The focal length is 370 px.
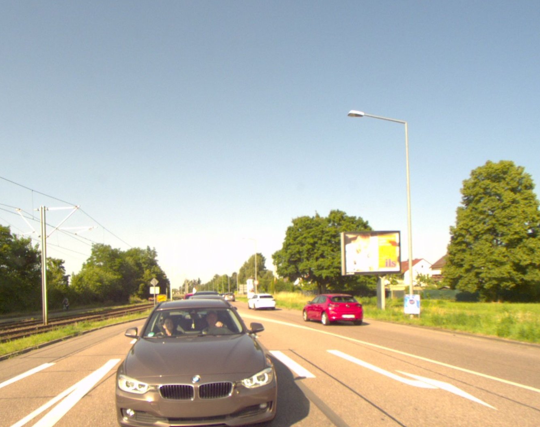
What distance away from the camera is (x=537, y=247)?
41.3 metres

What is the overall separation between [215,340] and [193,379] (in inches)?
54.1

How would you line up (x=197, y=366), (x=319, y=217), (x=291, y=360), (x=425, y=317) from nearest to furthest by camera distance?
(x=197, y=366) → (x=291, y=360) → (x=425, y=317) → (x=319, y=217)

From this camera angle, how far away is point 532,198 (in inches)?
1705

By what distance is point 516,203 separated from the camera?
4292cm

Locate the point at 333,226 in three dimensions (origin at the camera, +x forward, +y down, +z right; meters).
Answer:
(61.18, 2.55, 9.06)

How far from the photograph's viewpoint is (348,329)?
16339 mm

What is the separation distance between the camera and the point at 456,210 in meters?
48.1

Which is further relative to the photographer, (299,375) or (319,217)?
(319,217)

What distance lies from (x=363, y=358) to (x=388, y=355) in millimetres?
942

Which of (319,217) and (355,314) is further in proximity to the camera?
(319,217)

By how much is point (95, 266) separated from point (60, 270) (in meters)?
25.1

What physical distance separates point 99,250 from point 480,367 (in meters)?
69.7

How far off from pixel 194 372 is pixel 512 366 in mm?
8091

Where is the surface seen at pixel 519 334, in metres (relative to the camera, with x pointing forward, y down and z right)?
(11.98, 3.72, 7.23)

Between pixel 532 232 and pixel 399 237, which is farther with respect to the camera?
pixel 532 232

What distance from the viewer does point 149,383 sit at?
335cm

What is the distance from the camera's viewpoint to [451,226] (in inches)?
1745

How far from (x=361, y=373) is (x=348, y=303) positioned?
28.0 feet

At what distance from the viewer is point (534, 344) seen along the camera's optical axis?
11.2 m

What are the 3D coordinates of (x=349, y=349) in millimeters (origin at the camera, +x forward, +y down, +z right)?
(10342, 3823, 2151)

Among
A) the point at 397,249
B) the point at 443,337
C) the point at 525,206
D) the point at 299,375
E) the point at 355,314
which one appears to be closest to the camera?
the point at 299,375

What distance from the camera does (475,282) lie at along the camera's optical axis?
42.7 metres
